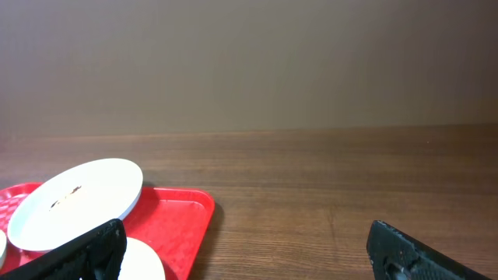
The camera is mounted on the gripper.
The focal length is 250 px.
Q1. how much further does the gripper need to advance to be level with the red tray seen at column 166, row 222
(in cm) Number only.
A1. 20.2

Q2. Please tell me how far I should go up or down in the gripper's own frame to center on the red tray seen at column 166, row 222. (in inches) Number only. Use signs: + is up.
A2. -7.2

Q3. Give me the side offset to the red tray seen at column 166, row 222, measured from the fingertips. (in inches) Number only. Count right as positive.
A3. -4.5

